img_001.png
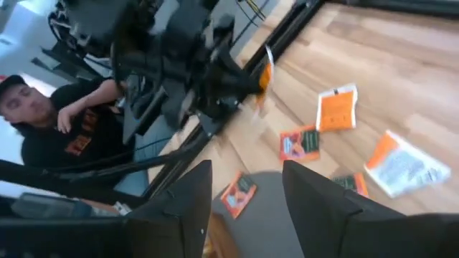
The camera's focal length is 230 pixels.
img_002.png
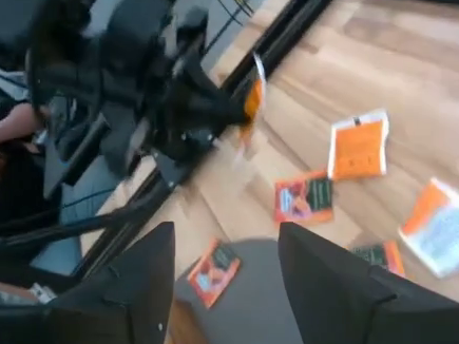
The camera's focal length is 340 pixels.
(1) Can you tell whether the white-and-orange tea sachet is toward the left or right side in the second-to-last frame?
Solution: right
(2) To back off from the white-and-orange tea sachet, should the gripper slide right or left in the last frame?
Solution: left
